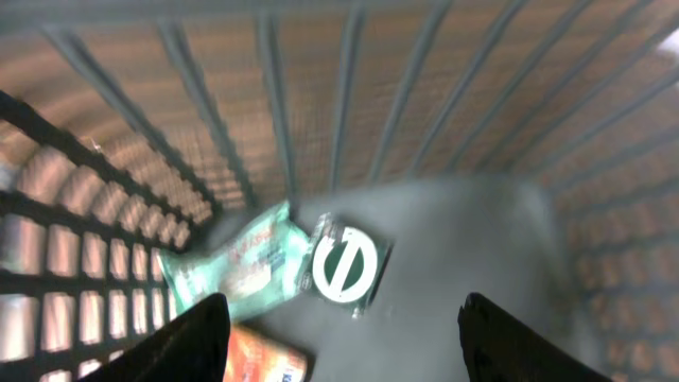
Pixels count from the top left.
With respect to the fingers, the packet seen at (253, 270) is located on the left.
Ignoring sideways offset, the packet seen at (253, 270) is ahead of the fingertips along the approach axis by 153 millimeters.
